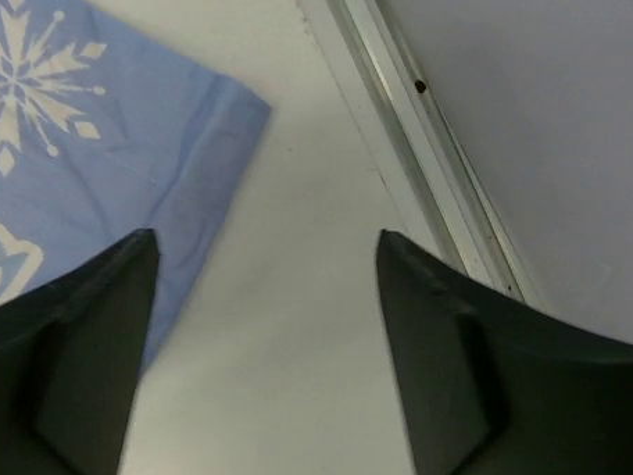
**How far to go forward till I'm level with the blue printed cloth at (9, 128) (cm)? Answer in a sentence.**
Looking down the gripper's axis, the fingertips are behind the blue printed cloth by 6.9 centimetres.

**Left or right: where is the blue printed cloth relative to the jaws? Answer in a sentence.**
Relative to the gripper, the blue printed cloth is on the left.

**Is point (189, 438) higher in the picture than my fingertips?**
No.

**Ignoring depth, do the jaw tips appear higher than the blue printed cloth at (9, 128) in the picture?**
No.

